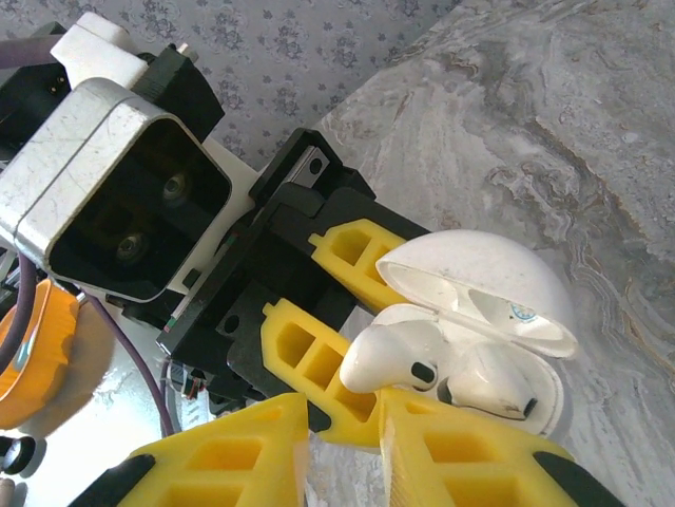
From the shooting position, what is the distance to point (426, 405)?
8.1 centimetres

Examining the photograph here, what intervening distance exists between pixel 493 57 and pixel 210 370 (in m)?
0.473

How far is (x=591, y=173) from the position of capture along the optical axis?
1.060 feet

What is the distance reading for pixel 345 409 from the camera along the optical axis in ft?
0.358

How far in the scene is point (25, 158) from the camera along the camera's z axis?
0.085 m

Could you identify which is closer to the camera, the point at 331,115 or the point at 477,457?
the point at 477,457

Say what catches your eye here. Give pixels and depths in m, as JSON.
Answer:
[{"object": "tilted earbud", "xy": [385, 357], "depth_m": 0.092}]

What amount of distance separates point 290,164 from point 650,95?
1.094 ft

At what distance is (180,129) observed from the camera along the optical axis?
92 millimetres

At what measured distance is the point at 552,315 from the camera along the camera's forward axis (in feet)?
0.247

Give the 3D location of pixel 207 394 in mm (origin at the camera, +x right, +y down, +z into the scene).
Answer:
(-143, 152, 444)

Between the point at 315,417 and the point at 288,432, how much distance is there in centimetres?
4.1

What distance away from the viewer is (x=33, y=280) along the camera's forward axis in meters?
0.333

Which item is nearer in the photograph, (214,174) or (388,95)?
(214,174)

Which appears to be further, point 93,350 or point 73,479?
point 93,350

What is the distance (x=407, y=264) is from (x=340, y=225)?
0.039 m

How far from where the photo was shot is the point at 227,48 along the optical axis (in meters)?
0.574

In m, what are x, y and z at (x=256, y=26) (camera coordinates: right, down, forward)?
(-0.114, -0.315, 0.567)
